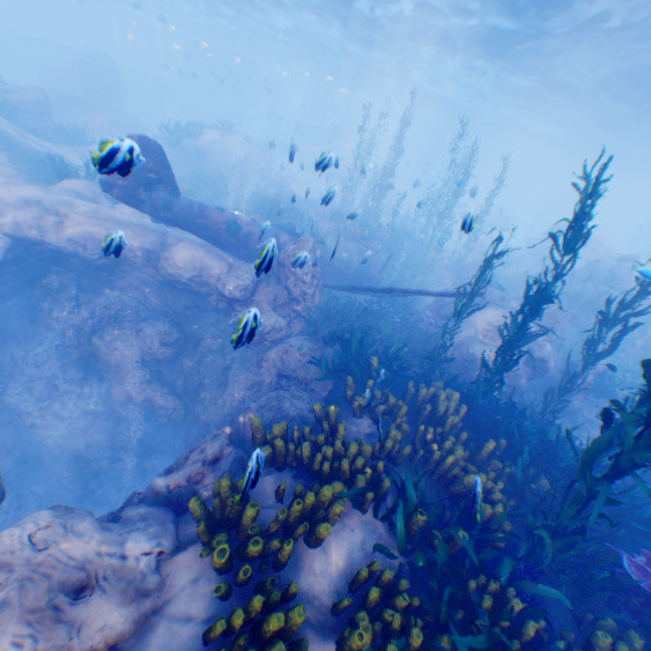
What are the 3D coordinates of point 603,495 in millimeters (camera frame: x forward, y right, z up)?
(4410, 3267, -2012)

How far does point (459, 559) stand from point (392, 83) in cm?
4767

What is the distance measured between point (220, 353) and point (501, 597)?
9.03 meters

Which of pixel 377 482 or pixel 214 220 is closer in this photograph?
pixel 377 482

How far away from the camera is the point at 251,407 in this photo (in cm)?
730

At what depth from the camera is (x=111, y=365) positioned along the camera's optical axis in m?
12.1

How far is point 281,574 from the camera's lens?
4.07m

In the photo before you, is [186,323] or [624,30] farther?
[624,30]

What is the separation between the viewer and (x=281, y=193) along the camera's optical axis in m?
27.9

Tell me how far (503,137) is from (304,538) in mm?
58993

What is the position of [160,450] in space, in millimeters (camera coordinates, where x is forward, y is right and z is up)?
(14014, -6435, -4871)

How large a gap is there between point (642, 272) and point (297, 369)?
723 cm

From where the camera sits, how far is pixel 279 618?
3.19 meters

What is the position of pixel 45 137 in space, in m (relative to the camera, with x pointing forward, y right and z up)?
(19.81, -15.11, 10.13)

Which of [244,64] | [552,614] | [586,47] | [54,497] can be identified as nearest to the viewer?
[552,614]

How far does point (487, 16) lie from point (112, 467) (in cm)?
2725

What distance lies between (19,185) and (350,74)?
4295cm

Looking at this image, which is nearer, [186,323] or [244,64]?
[186,323]

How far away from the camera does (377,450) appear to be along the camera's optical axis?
5880 mm

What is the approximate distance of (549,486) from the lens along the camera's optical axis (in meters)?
6.33

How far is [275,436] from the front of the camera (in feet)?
17.8

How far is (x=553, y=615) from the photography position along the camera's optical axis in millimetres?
4885

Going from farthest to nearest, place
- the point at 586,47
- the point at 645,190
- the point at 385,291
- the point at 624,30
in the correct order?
the point at 645,190 > the point at 586,47 > the point at 624,30 > the point at 385,291
